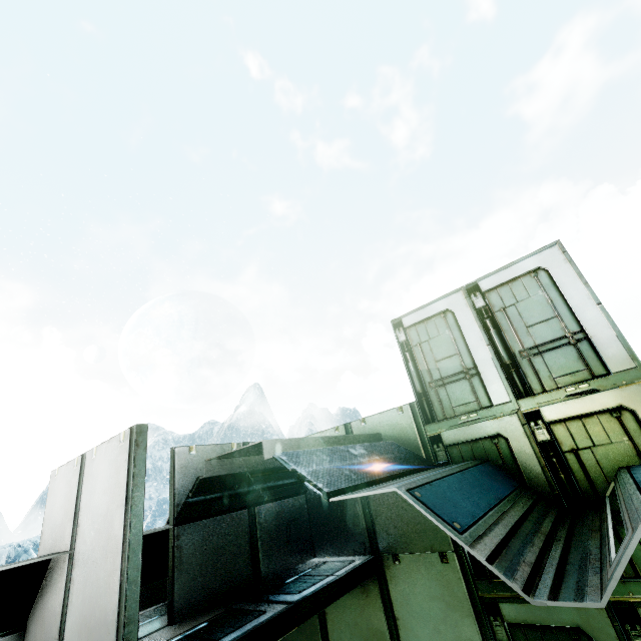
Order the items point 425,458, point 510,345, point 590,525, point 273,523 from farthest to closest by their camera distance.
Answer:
point 273,523
point 425,458
point 510,345
point 590,525

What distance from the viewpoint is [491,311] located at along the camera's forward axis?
20.8 ft

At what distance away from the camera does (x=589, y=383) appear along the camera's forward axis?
16.9 ft

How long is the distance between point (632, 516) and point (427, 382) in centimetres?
435

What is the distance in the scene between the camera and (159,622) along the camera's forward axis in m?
5.34

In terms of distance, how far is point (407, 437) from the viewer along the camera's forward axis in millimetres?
6832

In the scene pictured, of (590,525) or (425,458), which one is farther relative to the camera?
(425,458)

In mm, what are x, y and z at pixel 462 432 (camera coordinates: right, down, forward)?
(2729, 2151, 6172)

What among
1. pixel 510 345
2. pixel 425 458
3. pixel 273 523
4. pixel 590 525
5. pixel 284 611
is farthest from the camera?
pixel 273 523

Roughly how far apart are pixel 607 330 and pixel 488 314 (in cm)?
180

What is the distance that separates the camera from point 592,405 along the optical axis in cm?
506

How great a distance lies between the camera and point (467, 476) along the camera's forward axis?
4535 millimetres

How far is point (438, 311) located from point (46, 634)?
830 centimetres

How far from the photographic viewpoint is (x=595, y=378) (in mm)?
5137

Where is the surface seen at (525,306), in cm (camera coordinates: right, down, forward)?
(383, -25, 600)

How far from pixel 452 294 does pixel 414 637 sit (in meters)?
6.56

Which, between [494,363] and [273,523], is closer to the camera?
[494,363]

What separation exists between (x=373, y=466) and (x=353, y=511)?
2.86 metres

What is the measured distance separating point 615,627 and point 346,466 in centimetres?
420

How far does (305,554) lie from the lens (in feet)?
24.4

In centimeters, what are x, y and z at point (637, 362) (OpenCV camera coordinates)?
(480, 63, 485)

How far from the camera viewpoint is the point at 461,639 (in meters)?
5.45
